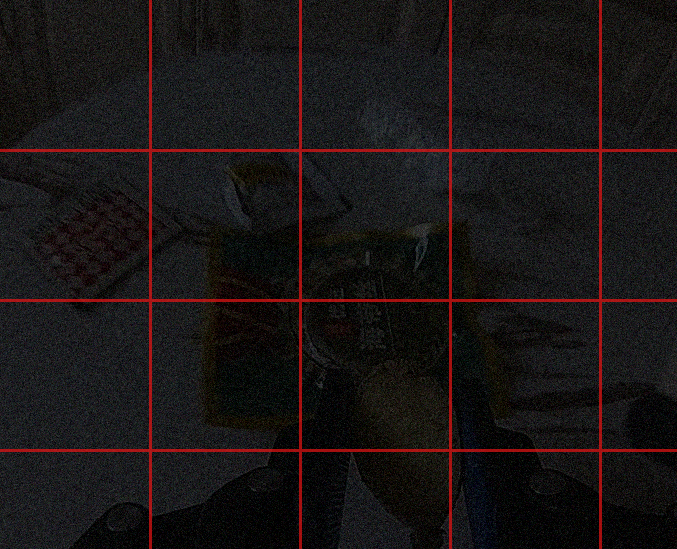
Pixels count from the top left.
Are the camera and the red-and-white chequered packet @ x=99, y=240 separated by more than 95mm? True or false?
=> true
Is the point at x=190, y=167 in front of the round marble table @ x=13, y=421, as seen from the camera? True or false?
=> false
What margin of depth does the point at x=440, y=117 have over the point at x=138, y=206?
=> The gap is 80mm.
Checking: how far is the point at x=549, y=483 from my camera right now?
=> Its depth is about 73mm.
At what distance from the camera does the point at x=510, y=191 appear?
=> It's about 244mm away.
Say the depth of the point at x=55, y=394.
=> 147mm or so.
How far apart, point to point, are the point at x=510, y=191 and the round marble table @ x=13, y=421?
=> Straight line: 251mm.
